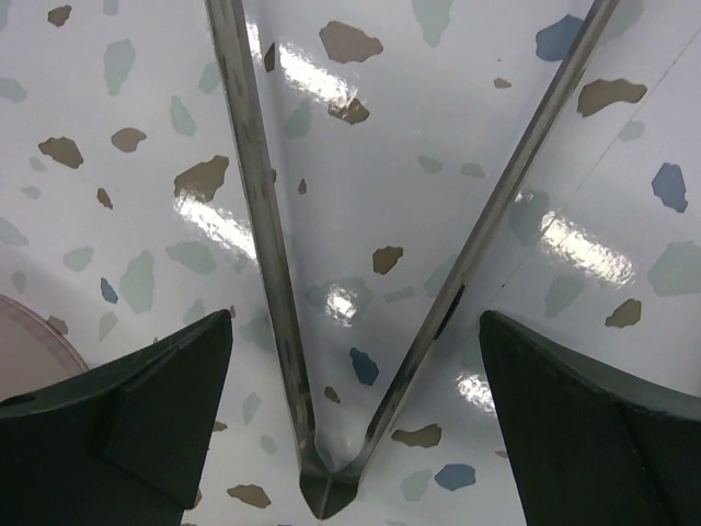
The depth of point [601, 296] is 0.143 m.
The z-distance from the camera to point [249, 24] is 0.143 m.
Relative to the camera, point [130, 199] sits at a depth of 0.164 m.
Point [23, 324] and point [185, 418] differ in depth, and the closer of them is point [185, 418].
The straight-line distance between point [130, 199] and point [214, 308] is 0.052 m.
